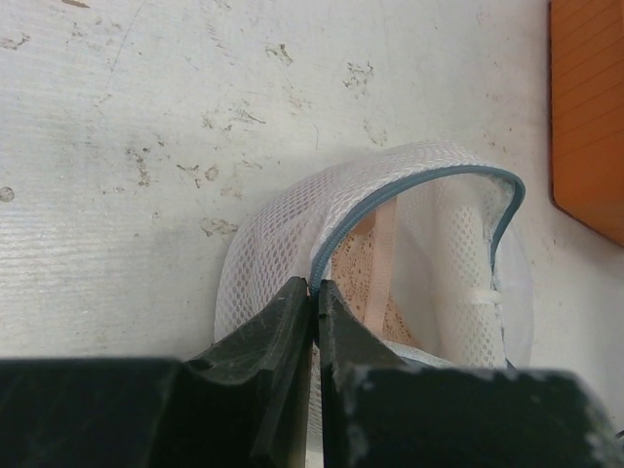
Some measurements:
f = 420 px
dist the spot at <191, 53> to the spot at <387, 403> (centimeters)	27
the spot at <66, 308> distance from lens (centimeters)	20
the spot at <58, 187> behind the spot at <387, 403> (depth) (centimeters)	18
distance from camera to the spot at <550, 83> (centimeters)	50
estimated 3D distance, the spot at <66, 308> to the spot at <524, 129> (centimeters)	45
